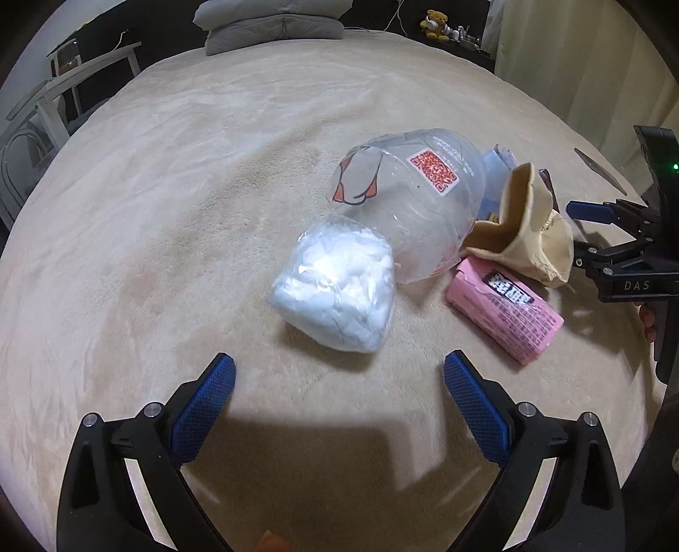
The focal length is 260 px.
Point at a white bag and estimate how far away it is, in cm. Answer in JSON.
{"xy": [335, 289], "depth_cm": 9.2}
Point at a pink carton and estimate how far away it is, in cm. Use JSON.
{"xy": [504, 309], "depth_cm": 10.8}
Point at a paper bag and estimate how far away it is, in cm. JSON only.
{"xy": [526, 237], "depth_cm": 9.6}
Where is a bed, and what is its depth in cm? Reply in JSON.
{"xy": [178, 178], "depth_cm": 16.7}
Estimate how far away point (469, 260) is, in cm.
12.5
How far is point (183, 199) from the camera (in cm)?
15.4
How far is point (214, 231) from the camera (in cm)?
14.3
